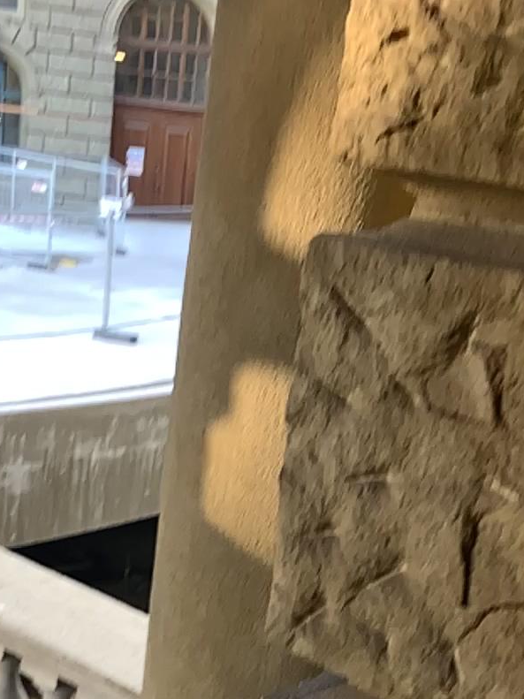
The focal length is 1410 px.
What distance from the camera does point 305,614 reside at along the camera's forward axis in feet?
4.78

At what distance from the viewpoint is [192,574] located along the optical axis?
6.88 ft

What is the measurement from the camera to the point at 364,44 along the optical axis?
4.47 ft

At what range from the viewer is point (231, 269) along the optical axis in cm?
200

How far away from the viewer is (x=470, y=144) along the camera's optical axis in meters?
1.30

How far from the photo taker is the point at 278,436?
1.85 metres

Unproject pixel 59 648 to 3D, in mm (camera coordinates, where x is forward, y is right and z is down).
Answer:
(3487, -508, 747)

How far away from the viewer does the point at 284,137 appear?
1.93 metres

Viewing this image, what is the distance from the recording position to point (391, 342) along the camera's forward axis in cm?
136

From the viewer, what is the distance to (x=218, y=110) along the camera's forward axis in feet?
6.59
